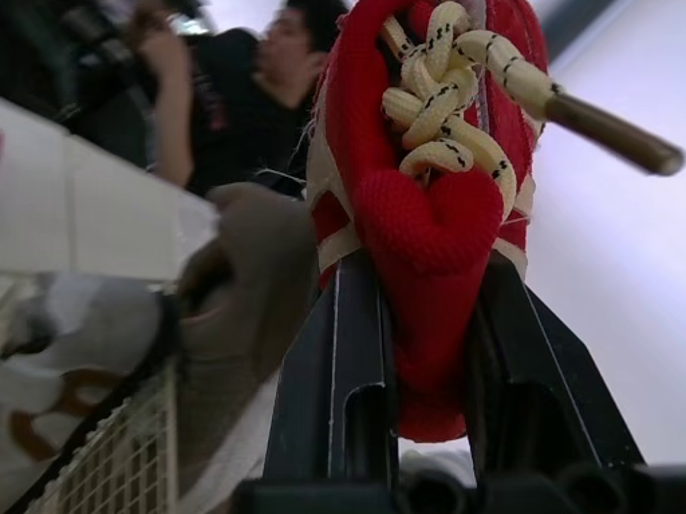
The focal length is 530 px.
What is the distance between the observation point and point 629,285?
3.216 ft

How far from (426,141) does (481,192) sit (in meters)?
0.014

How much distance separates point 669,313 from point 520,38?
102.6 cm

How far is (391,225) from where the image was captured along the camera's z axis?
7.0cm

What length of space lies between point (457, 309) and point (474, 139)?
26mm

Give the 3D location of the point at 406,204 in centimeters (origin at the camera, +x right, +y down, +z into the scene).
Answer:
(0.9, -0.7, 7.1)

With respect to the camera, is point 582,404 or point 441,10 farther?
point 441,10

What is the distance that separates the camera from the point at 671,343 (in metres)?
0.931

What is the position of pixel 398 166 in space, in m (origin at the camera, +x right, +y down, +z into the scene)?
(0.009, -0.014, 0.081)

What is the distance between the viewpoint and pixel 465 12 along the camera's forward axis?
8.9cm

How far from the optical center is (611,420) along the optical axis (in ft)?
0.197

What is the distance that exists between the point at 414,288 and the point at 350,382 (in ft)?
0.051

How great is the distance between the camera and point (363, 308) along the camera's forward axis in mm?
73

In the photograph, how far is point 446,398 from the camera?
0.081 m

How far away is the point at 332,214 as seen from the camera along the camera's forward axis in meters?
0.102

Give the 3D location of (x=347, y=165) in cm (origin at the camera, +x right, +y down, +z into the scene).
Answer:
(0.1, -1.5, 8.5)

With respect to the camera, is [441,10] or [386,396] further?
[441,10]

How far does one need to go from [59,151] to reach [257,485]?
698 mm

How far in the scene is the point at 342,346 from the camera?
68 millimetres
